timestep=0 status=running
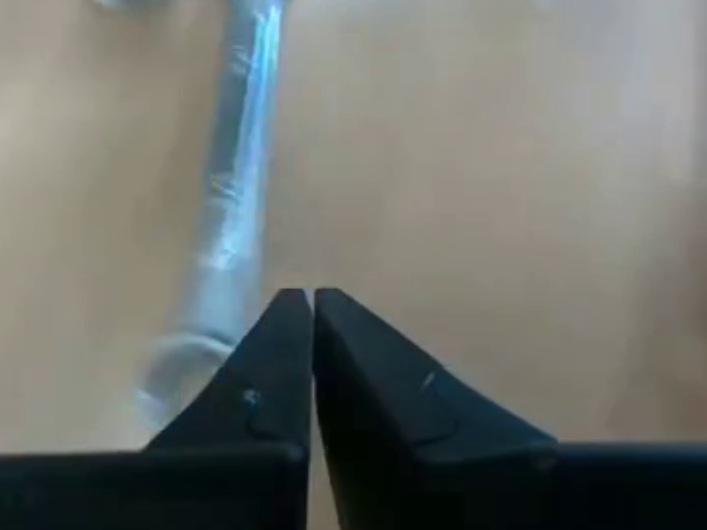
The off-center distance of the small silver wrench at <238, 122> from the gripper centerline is 1.8 cm to the left.
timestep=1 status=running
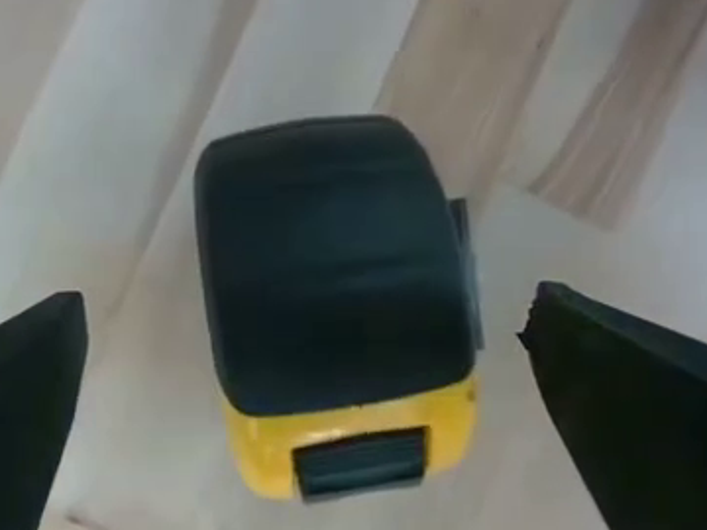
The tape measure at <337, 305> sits 1.0 cm from the gripper's fingertips.
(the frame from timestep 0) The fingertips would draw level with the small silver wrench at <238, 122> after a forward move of 4.0 cm.
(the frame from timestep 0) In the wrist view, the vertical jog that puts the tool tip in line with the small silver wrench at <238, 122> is 2.5 cm up.
